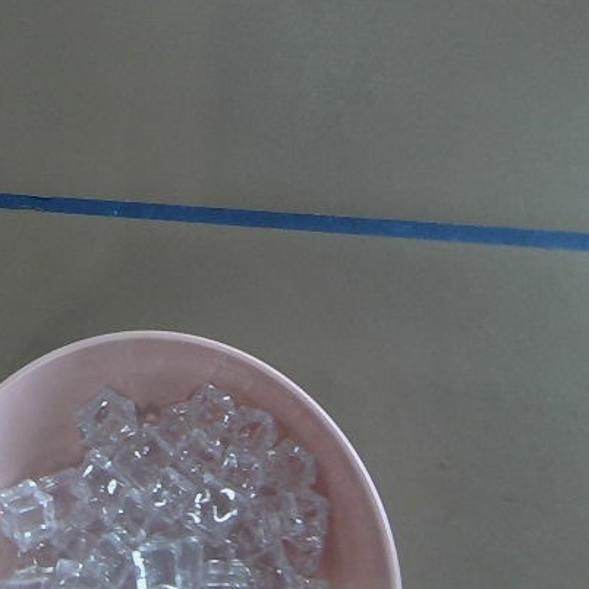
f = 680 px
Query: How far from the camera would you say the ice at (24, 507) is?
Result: I'd estimate 32.9 cm.
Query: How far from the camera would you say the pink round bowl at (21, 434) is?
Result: I'd estimate 32.5 cm.
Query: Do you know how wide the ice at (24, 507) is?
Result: The ice at (24, 507): about 2.7 cm.
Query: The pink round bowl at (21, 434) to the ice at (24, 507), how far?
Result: My estimate is 3.7 cm.
